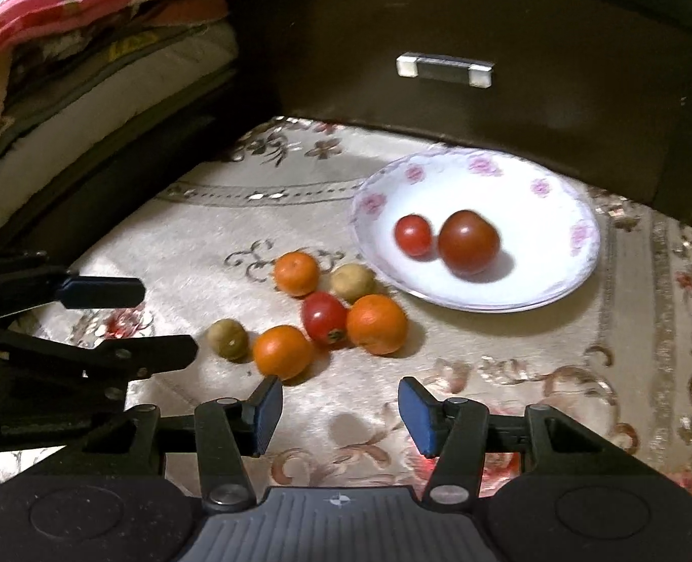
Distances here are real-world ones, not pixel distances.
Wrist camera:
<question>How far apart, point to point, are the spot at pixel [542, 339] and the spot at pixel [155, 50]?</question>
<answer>Around 46.0 centimeters, point to point.</answer>
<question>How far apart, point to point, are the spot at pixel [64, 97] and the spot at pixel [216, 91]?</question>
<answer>Around 20.4 centimeters, point to point.</answer>
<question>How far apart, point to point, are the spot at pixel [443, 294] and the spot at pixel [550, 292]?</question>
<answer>Around 6.8 centimeters, point to point.</answer>
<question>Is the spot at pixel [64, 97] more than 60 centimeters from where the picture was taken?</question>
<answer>nope</answer>
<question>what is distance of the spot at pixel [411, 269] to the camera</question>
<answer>24.9 centimeters or so.</answer>
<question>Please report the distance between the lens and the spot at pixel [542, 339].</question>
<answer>Its depth is about 20.6 centimeters.</answer>
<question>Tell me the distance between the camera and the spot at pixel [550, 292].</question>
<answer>I'd estimate 19.6 centimeters.</answer>
